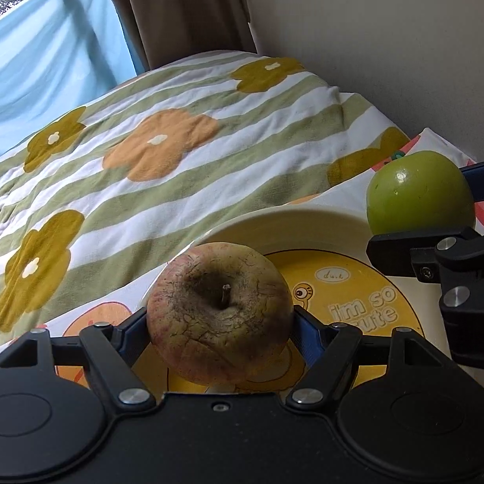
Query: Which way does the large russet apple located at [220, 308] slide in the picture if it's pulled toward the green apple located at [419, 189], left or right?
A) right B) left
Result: A) right
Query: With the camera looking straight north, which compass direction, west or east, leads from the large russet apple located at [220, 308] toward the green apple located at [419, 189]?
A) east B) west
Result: A) east
